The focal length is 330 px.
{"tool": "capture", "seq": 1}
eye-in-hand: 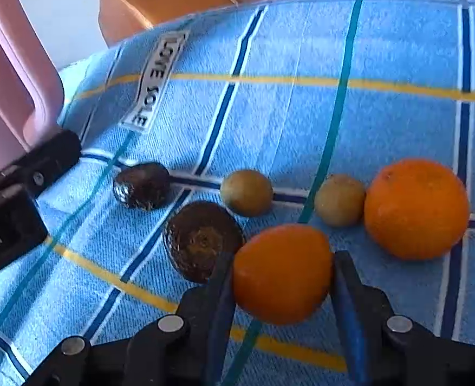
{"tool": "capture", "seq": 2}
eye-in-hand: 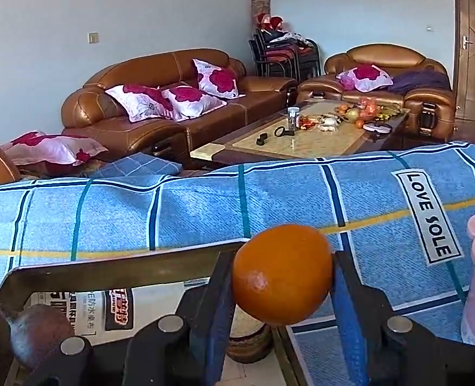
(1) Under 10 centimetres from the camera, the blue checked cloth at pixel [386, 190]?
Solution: no
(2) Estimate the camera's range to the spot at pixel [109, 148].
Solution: approximately 181.4 centimetres
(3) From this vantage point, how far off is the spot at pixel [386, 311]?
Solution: approximately 8.4 centimetres
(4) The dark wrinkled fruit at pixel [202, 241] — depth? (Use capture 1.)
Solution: approximately 14.9 centimetres
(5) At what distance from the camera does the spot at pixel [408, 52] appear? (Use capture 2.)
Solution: approximately 302.3 centimetres
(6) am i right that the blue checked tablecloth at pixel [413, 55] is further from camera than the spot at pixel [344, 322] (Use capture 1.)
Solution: yes
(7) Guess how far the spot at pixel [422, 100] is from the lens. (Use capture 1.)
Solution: approximately 16.8 centimetres
